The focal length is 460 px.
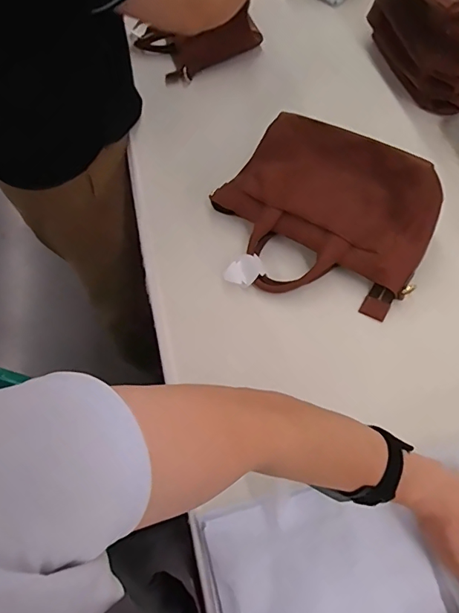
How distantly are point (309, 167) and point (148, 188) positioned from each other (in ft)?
0.91

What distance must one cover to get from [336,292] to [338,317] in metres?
0.04

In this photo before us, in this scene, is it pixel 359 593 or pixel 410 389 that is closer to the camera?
pixel 359 593

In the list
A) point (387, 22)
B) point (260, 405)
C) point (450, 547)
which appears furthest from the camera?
point (387, 22)

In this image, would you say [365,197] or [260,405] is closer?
[260,405]

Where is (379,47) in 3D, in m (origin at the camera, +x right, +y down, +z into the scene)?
(0.305, -0.525, 0.935)

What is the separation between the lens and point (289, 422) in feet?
1.05

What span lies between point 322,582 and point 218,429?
0.26 m

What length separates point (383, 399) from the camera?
544mm

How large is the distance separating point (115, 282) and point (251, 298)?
485 mm

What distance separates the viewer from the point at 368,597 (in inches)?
17.13

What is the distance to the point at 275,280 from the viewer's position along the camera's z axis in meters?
0.64

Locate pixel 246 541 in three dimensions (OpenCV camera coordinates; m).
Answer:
(0.017, 0.235, 0.463)

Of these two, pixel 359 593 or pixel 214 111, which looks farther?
pixel 214 111

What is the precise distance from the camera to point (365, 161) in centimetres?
62.8

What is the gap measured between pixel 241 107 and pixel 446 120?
1.175 ft

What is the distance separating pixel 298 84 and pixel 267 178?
25.0cm

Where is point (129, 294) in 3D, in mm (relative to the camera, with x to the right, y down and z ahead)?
(-228, -28, 1049)

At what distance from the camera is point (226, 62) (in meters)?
0.97

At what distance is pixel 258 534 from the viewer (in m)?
0.47

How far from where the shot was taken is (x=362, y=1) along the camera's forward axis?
105.6cm

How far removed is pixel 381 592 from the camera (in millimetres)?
435

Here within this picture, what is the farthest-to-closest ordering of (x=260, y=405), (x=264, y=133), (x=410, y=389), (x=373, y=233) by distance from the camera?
(x=264, y=133) → (x=373, y=233) → (x=410, y=389) → (x=260, y=405)
